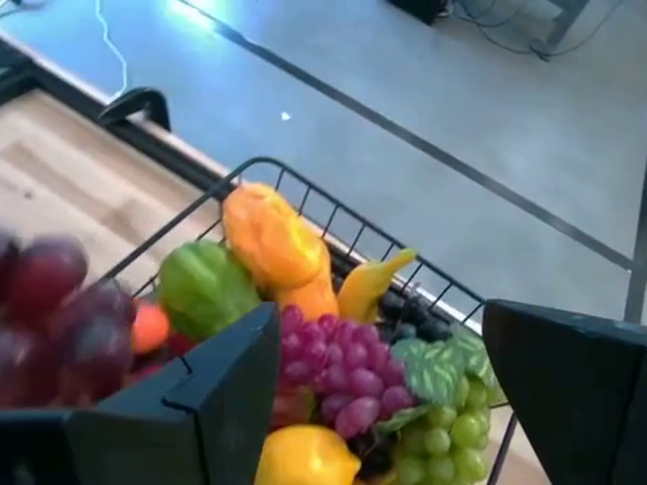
Q1. What is the distance between the camera and point [642, 132]?
(A) 112cm (B) 51cm (C) 245cm
A1. C

Q2. Find out if point [302, 139] is farther than 380cm from the camera
(A) No (B) Yes
A2. A

Q3. Find the depth of point [0, 46].
(A) 90cm (B) 52cm
A3. B

Q4. i need the depth for point [600, 280]
(A) 51cm (B) 94cm (C) 175cm
A4. C

Q5. What is the distance between the camera and point [312, 105]?
(A) 384cm (B) 193cm (C) 766cm
A5. B

Q6. Quick sanity check: point [495, 125] more than 100cm out from the camera?
(A) No (B) Yes
A6. B

Q7. Point [495, 125] to point [302, 139], how far?
(A) 58cm (B) 103cm
A7. B

